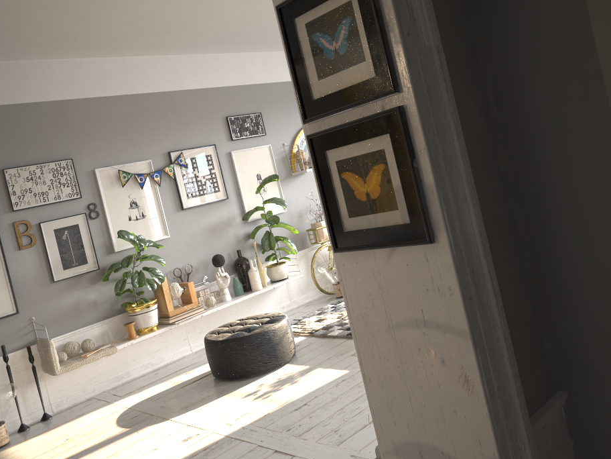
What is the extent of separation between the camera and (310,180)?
23.9 feet

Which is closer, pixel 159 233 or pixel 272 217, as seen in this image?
pixel 159 233

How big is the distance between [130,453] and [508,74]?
3252 millimetres

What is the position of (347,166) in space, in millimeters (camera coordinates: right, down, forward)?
(118, -179, 1666)

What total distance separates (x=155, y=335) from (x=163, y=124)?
2099 mm

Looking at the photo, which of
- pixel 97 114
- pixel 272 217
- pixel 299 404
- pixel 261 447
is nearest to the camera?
pixel 261 447

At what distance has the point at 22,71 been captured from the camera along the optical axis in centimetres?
511

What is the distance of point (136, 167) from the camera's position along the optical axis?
5727 mm

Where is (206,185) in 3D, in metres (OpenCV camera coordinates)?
(-1.05, -0.46, 6.24)

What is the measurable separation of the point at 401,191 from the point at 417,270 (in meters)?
0.22

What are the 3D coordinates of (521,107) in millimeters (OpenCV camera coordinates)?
(636, -360, 1727)

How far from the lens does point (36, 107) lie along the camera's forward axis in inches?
203

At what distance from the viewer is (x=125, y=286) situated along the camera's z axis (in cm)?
558

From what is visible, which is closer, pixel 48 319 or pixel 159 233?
pixel 48 319

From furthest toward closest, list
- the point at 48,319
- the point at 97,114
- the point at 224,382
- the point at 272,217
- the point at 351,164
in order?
the point at 272,217
the point at 97,114
the point at 48,319
the point at 224,382
the point at 351,164

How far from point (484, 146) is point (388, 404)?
0.81 metres

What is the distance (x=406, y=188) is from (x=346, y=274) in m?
0.37

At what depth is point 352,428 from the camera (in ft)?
11.1

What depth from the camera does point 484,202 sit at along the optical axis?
1708 mm

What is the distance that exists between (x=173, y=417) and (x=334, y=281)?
290cm

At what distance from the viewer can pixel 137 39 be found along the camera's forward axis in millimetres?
5286

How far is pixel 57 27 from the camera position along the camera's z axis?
4507 millimetres

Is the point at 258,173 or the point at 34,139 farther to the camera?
the point at 258,173
